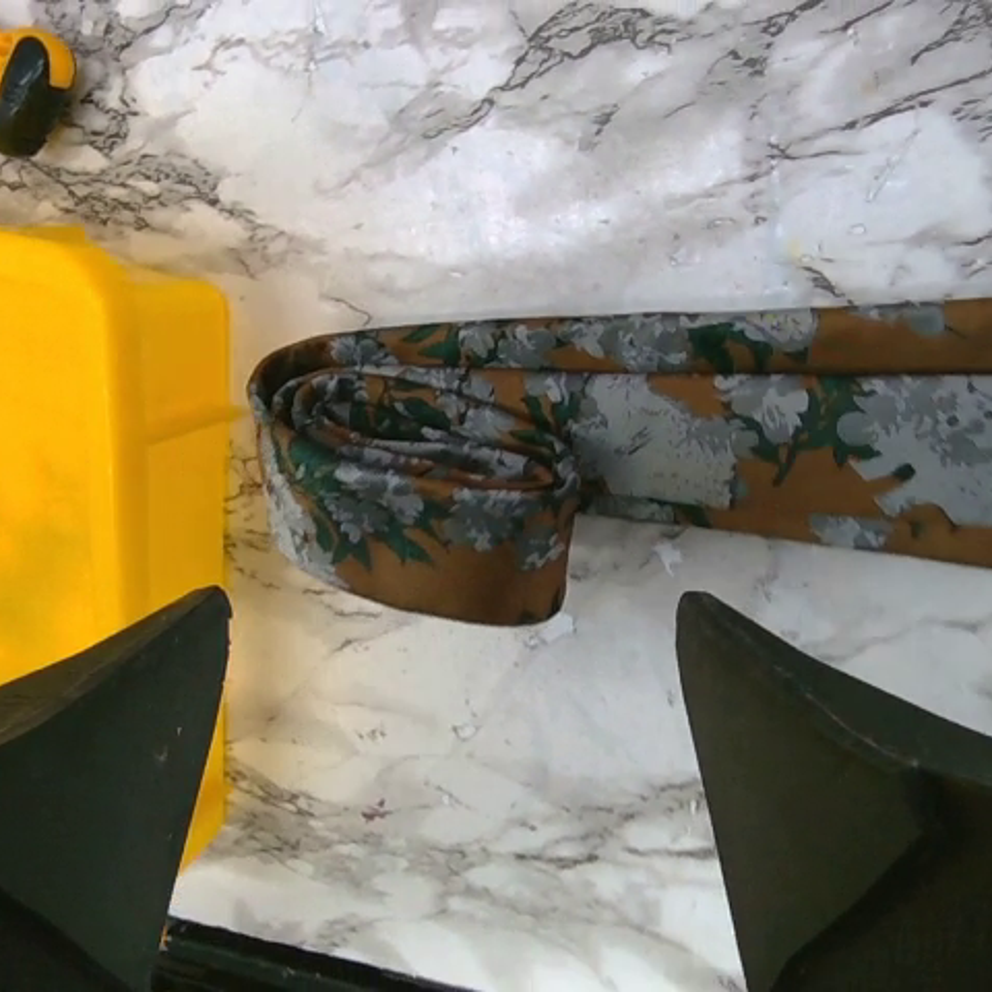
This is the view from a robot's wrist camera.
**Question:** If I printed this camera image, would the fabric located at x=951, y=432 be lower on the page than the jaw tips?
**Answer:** No.

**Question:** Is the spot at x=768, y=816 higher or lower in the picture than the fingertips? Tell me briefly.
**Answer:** The spot at x=768, y=816 is lower in the picture.

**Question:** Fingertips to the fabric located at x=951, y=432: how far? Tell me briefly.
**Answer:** Measured at the fingertips, my distance to the fabric located at x=951, y=432 is 11.3 centimetres.

